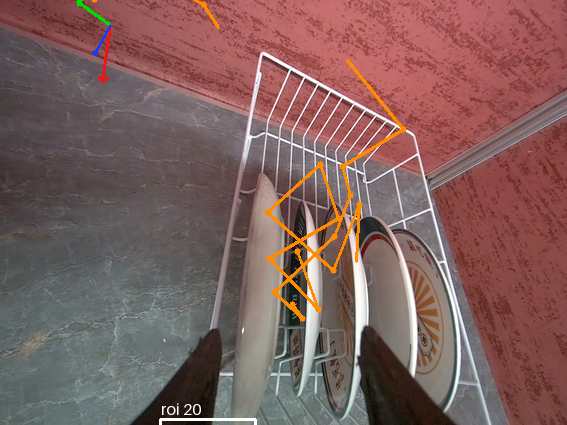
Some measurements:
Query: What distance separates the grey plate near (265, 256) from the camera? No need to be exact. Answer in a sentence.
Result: The depth of the grey plate near (265, 256) is 151 mm.
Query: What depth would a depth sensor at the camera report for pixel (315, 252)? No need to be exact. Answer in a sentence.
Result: In camera coordinates, pixel (315, 252) has a depth of 196 mm.
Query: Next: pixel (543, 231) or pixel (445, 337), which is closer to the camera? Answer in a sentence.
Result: Depth-wise, of pixel (543, 231) and pixel (445, 337), the nearer is pixel (445, 337).
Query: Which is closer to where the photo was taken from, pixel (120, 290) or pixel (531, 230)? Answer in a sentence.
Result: In the depth comparison of pixel (120, 290) and pixel (531, 230), the closer one is pixel (120, 290).
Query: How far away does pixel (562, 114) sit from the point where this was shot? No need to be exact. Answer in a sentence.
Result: In this image, the depth of pixel (562, 114) is roughly 480 mm.
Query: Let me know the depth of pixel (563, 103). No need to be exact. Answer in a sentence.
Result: From the lens, pixel (563, 103) is about 465 mm away.
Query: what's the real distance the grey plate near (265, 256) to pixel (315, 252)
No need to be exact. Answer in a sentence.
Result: The segment joining the grey plate near (265, 256) and pixel (315, 252) has a length of 59 mm.
